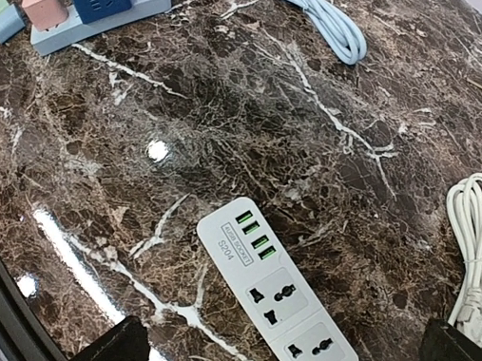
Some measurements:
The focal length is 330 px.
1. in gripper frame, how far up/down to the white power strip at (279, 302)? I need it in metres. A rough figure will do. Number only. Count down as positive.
0.09
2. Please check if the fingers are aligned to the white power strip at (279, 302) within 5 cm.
no
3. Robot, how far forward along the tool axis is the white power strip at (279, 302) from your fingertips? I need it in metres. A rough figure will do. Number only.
0.10
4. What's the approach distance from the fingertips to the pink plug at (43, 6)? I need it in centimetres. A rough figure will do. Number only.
24
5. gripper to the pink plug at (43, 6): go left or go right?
left
